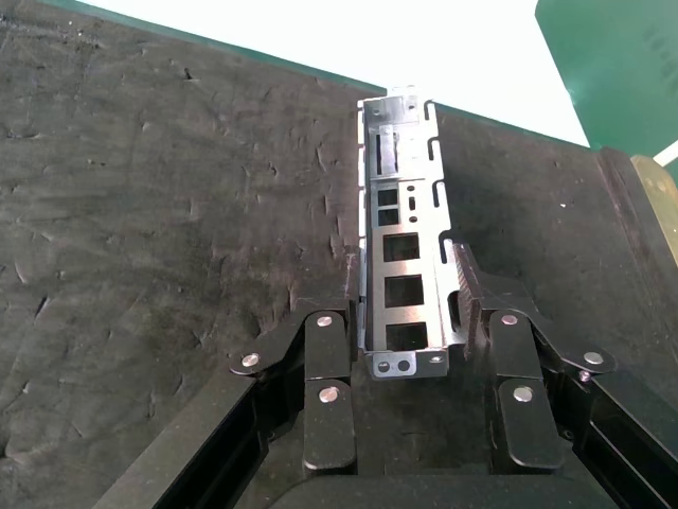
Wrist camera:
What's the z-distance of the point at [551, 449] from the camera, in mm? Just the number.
77

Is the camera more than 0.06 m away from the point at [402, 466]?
Yes.

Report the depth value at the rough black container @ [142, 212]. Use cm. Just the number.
16.0

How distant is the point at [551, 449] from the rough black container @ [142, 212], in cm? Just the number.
14.1

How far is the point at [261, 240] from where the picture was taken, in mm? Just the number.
171

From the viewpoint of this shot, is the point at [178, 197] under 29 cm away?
Yes.

